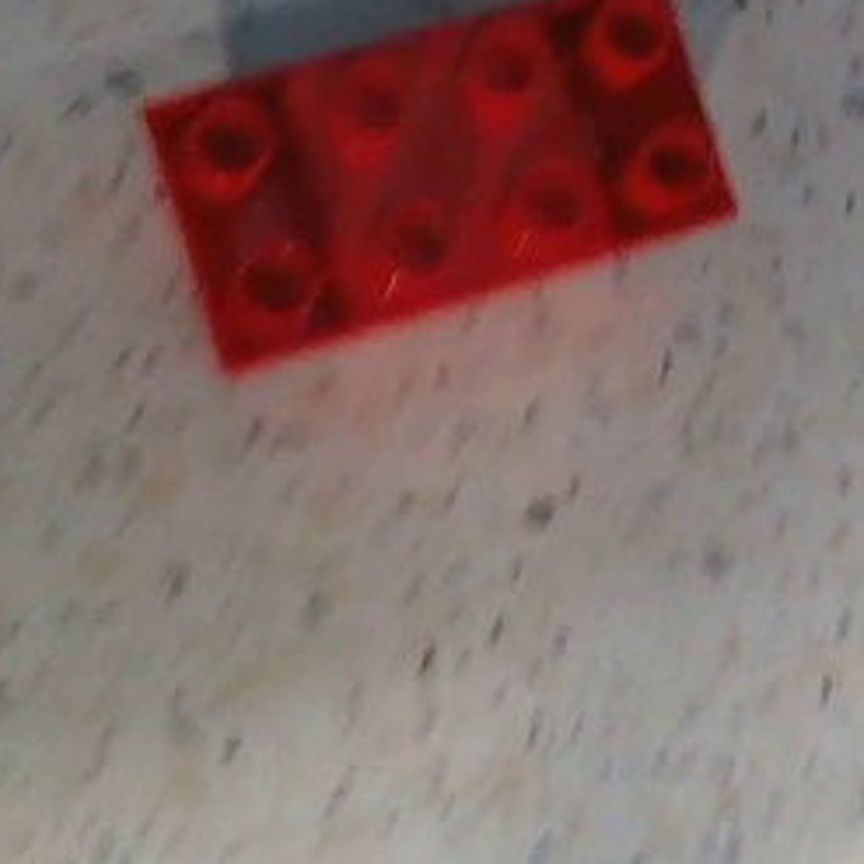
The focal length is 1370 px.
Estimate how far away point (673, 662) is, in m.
0.174
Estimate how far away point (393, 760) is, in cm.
16.7
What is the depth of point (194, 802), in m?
0.162
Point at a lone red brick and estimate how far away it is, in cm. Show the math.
Position in the image: (442, 169)
Endpoints: (183, 242), (694, 83)
Span in the image = √((694 - 183)² + (242 - 83)²) = 535 px
Actual span ≈ 6.2 cm
Distance from the camera = focal length × actual span / span in the image = 1370 × 6.2 / 535 = 15.9 cm
